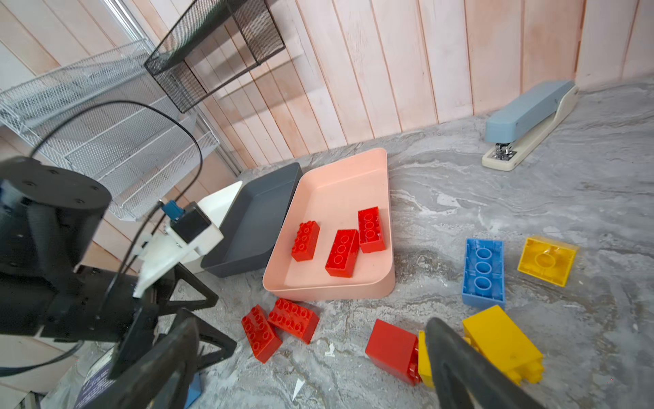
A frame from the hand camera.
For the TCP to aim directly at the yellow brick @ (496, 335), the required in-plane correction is 146mm to the right and 80mm down.
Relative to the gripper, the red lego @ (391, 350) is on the right.
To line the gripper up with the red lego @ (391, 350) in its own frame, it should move 74mm to the right and 116mm down.
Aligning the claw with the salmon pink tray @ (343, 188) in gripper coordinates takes 71mm to the right and 100mm down.
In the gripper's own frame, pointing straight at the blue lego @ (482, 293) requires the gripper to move down.
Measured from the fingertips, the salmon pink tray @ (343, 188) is 383mm away.
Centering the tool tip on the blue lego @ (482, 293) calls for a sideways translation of 164mm to the right.
